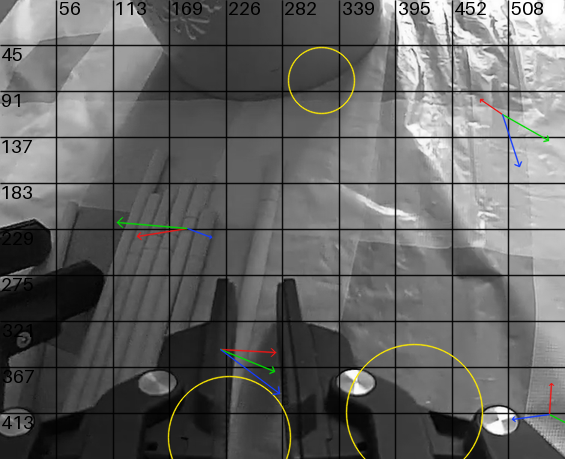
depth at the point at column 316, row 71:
6.6 inches
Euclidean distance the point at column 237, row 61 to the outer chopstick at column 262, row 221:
2.4 inches
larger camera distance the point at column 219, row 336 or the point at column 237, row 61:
the point at column 237, row 61
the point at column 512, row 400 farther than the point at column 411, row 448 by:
1.5 inches
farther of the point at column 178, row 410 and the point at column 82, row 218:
the point at column 82, row 218
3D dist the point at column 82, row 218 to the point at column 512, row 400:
6.3 inches
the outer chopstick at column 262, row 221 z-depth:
5.9 inches
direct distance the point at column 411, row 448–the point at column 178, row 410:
1.6 inches
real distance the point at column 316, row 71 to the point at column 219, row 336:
4.4 inches
